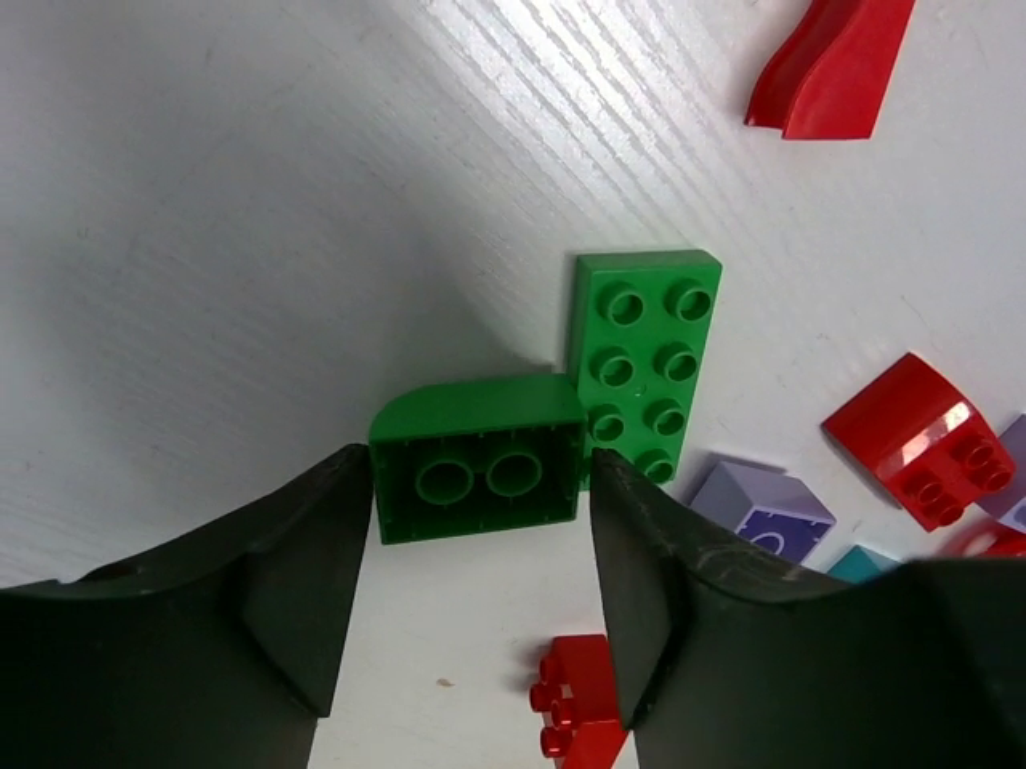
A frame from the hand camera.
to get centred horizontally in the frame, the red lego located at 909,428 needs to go left.
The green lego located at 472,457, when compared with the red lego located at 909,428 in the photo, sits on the left.
